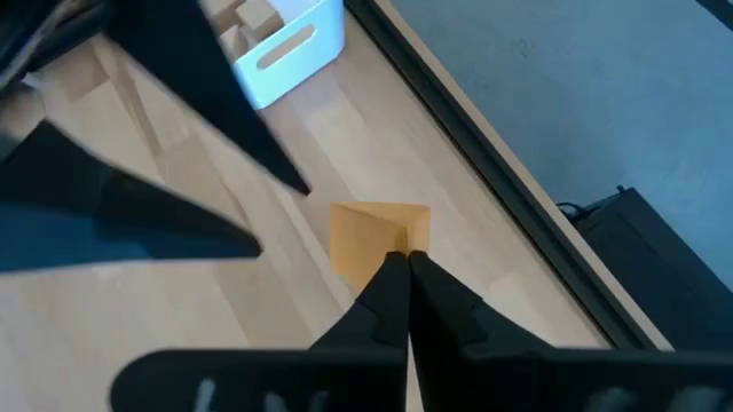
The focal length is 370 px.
From the camera, how far is point 726,282?
[A] 0.099 m
[B] 0.215 m
[C] 1.022 m
[D] 0.469 m
C
How far off is point 332,38 from whoever took this picture?
[A] 0.333 m
[B] 0.222 m
[C] 0.499 m
[D] 0.148 m
A
how far between point 414,93 and point 546,364
[A] 0.693 m
[B] 0.333 m
[C] 0.160 m
B
how about point 546,364, is it farther than 0.08 m from the camera
[A] No
[B] Yes
A
Tell me: point 225,168 or point 638,179, which is nearer the camera?
[A] point 225,168
[B] point 638,179
A
Guess how far point 414,93 is from the lens.
[A] 0.175 m
[B] 0.345 m
B
please estimate depth for point 446,219
[A] 0.166 m
[B] 0.319 m
[C] 0.087 m
B
